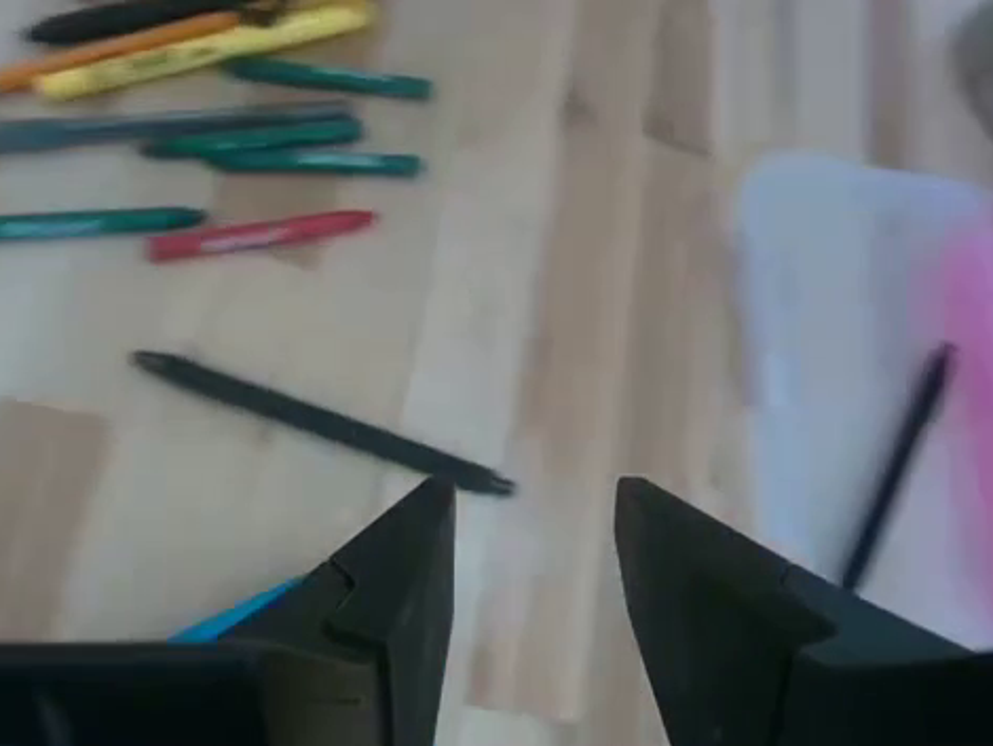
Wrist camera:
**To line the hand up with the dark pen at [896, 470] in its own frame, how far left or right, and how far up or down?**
right: 7.2 in / down: 3.6 in

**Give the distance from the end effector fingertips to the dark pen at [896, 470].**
10.9 in

